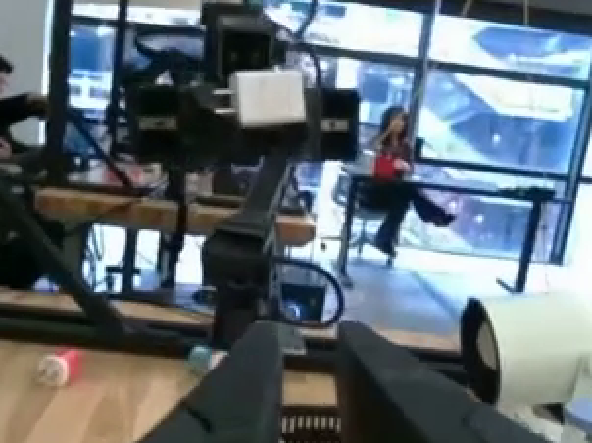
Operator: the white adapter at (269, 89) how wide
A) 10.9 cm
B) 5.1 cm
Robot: B
